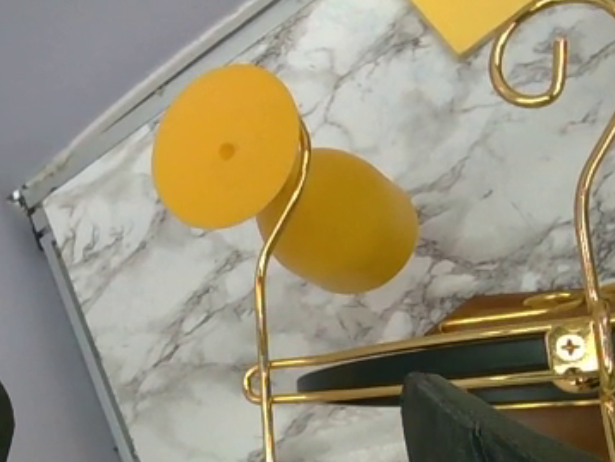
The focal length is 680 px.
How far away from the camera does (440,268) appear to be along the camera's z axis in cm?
51.6

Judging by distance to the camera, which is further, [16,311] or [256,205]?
[16,311]

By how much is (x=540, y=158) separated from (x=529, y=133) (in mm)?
21

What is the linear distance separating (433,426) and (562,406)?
1.179 ft

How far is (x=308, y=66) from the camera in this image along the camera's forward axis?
1.957ft

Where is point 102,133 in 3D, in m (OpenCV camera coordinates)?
(-0.203, -0.097, 0.663)

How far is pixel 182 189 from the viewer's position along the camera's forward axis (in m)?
0.304

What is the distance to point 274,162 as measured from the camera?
28.8 centimetres

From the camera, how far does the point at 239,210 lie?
289mm

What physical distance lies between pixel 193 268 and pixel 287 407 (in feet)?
0.488

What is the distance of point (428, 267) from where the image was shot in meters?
0.519

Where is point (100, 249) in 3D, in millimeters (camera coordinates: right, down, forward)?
(-195, 17, 622)

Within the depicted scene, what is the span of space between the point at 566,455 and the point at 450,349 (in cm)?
12.9

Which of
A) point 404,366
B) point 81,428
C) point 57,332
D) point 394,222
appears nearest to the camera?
point 404,366

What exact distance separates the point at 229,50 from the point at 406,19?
16.1 cm

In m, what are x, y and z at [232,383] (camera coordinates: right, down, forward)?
(-0.062, 0.126, 0.545)

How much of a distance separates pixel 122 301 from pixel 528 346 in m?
0.456

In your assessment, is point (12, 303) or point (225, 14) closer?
point (12, 303)

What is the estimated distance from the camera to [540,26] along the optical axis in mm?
538

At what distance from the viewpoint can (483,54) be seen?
1.797 ft

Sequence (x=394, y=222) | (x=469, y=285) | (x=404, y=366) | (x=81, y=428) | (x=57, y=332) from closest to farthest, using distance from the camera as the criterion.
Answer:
(x=404, y=366)
(x=394, y=222)
(x=469, y=285)
(x=81, y=428)
(x=57, y=332)

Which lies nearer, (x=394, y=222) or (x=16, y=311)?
(x=394, y=222)

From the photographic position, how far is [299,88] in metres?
0.594
